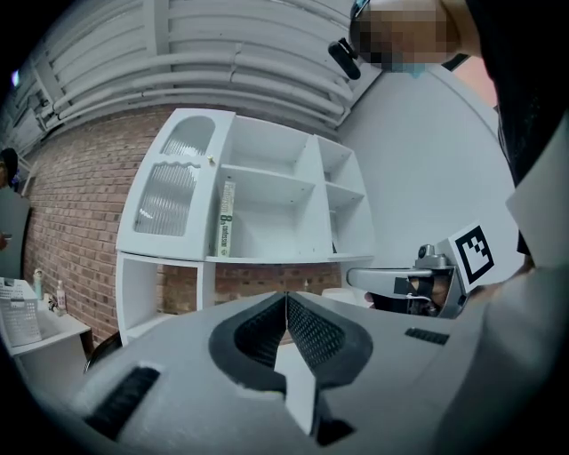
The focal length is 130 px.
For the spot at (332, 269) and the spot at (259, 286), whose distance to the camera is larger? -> the spot at (332, 269)
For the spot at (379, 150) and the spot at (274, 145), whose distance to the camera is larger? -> the spot at (379, 150)
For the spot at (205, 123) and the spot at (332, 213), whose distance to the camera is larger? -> the spot at (332, 213)
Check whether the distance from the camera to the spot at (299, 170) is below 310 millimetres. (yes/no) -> no
